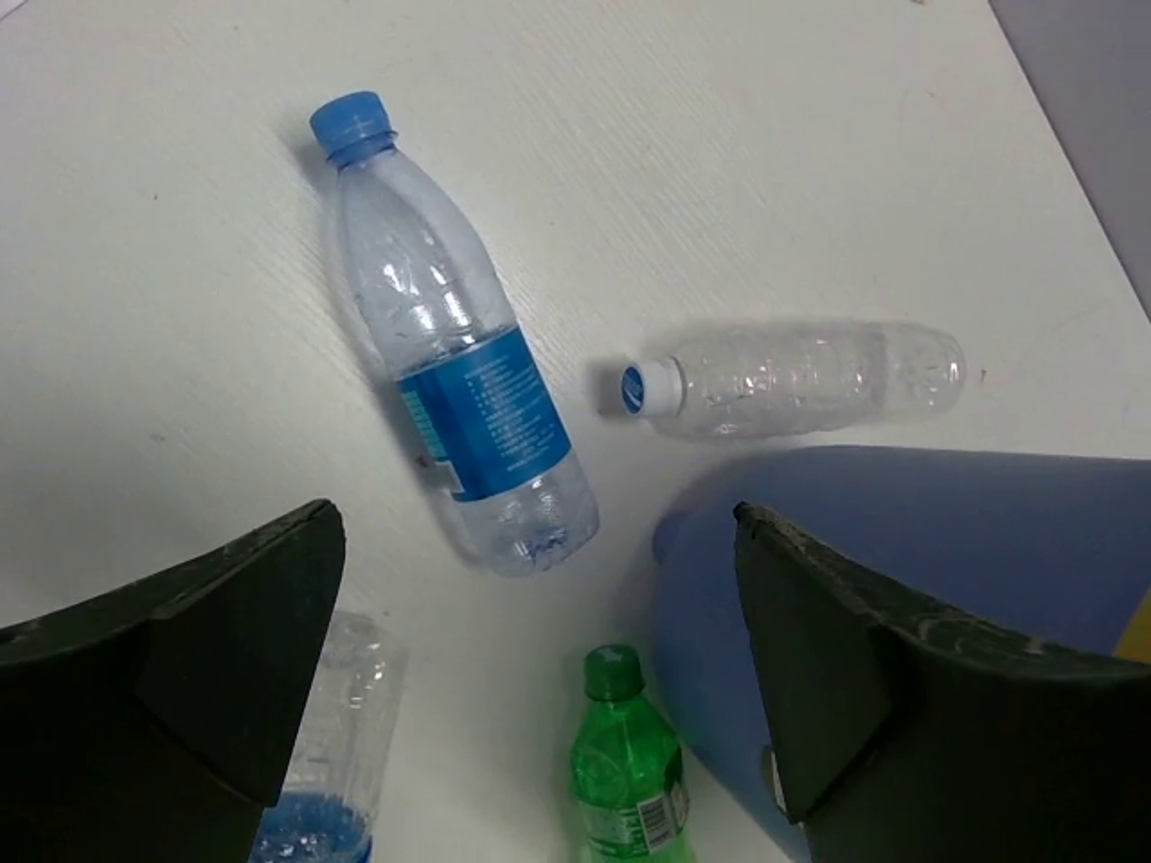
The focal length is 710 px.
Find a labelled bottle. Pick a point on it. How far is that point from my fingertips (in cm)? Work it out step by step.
Where the fingertips would meet: pixel (536, 518), depth ≈ 14.9 cm
Labelled bottle: pixel (434, 304), depth ≈ 32.3 cm
Ahead = object depth - fingertip depth = 32.3 - 14.9 = 17.4 cm
Right of the fingertips ≈ -5.3 cm
Down from the fingertips ≈ -7.8 cm
Straight-line distance = √(ahead² + right² + down²) = √(17.4² + (-5.3)² + (-7.8)²) = 19.8 cm
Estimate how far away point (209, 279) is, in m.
0.318
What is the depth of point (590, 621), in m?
0.405
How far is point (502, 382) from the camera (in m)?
0.311
